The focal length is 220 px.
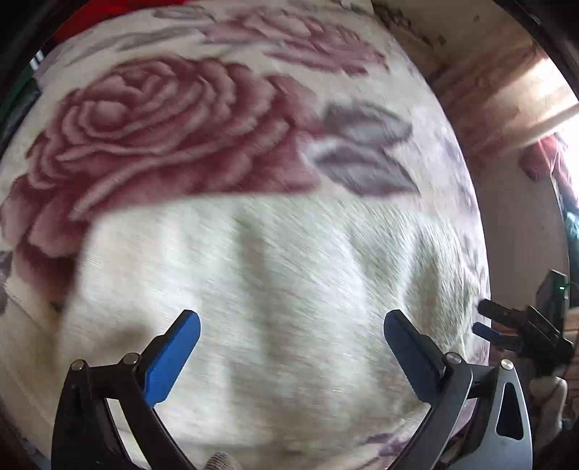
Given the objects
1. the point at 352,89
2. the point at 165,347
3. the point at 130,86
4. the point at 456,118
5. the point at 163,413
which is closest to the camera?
the point at 165,347

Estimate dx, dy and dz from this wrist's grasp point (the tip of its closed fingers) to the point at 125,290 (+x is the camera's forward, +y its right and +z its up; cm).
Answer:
(3.1, -15.3, -0.9)

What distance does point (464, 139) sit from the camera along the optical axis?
39.43 inches

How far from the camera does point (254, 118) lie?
0.827 feet

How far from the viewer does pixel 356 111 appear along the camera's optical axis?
305 millimetres

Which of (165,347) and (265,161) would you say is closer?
(165,347)

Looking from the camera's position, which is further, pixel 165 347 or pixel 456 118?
pixel 456 118

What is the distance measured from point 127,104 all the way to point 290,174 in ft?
0.866

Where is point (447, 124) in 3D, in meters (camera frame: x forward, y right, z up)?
(0.398, 0.408, 0.309)

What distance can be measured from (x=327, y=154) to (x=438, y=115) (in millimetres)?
412

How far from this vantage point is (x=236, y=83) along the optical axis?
257 millimetres

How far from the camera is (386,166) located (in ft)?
0.962

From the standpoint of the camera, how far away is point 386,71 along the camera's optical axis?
37.7 centimetres

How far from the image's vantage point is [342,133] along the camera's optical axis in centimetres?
28.4

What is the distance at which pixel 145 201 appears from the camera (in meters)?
0.198

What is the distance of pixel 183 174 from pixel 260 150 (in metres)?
0.094

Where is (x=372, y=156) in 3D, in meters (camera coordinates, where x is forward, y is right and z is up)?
(0.289, 0.122, 0.127)

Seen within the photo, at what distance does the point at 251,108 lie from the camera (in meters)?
0.254

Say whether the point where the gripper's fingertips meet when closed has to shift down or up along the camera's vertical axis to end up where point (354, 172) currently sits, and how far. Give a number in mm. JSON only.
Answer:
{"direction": "up", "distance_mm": 130}

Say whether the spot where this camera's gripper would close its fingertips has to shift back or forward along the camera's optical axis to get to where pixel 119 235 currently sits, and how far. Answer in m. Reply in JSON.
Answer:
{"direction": "forward", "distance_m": 0.040}

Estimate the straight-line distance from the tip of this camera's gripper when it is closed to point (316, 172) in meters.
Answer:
0.178

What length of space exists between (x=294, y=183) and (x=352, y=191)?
0.077m

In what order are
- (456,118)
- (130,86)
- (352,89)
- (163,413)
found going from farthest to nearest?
(456,118), (352,89), (130,86), (163,413)

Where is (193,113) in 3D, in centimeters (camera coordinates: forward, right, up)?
(23.1, -12.5, 16.9)

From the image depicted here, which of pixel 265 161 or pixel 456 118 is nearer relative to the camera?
pixel 265 161

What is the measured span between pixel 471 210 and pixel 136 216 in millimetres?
581

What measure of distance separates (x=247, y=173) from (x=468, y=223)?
17.11 inches
